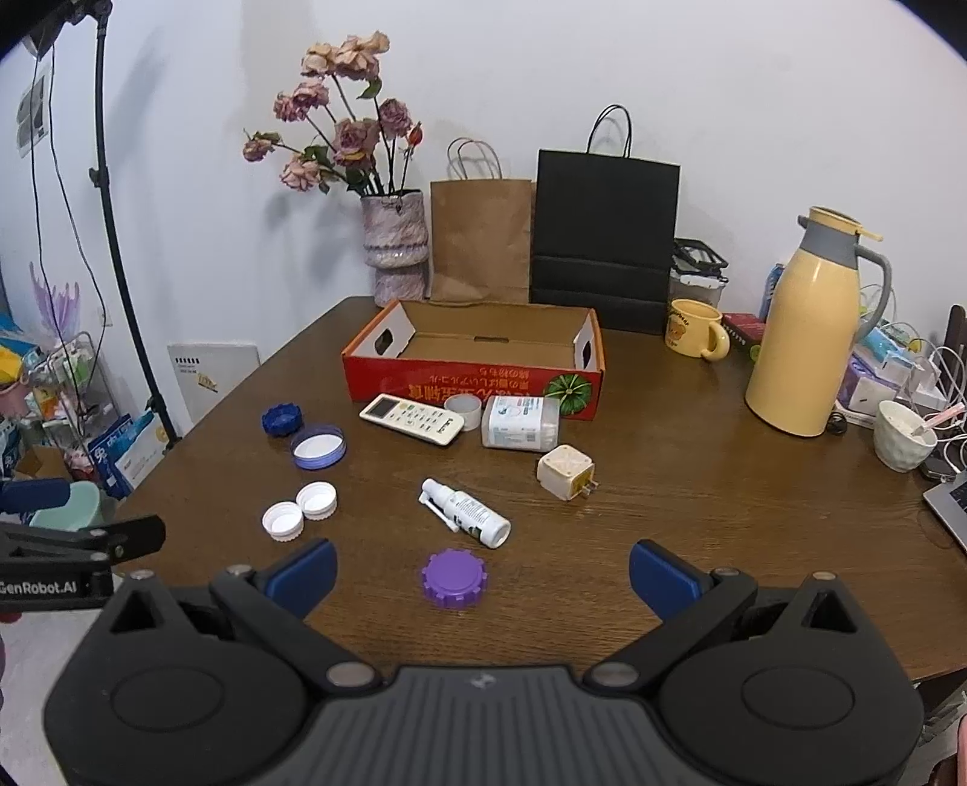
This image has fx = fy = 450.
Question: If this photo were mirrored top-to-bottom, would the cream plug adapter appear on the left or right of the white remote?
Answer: Right

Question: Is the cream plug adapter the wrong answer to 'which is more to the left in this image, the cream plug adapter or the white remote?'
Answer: Yes

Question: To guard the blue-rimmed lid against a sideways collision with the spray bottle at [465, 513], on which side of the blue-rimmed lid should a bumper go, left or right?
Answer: Right

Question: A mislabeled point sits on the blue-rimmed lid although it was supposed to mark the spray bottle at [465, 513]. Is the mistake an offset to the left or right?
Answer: Left

